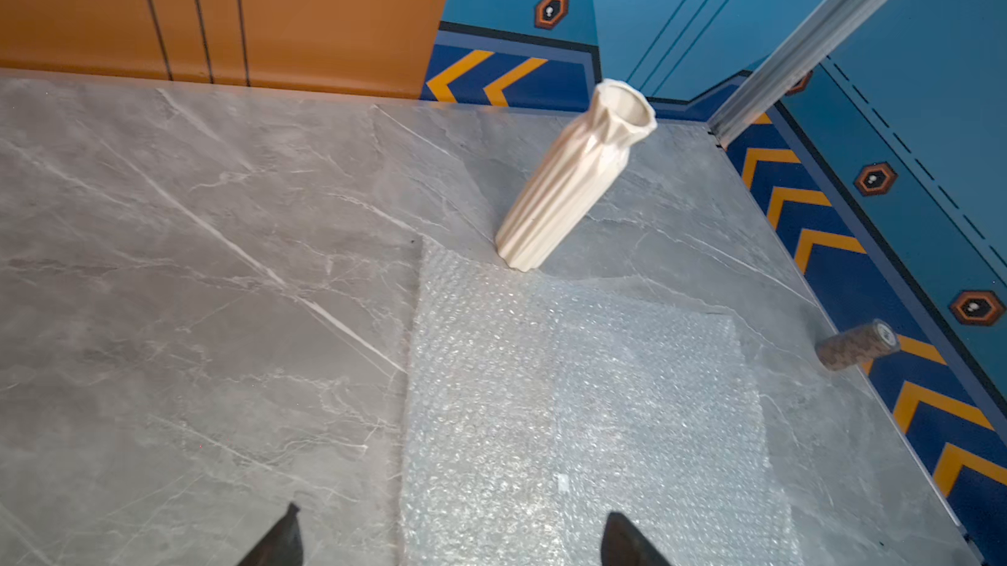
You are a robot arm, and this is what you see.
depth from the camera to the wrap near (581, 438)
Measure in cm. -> 38.0 centimetres, roughly.
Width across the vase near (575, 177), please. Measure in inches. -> I'd estimate 2.2 inches.
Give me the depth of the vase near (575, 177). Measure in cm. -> Its depth is about 33.8 centimetres.
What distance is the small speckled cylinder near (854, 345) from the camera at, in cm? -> About 52.0 centimetres.
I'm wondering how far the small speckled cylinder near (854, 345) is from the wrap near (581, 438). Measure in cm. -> ~41.7 centimetres
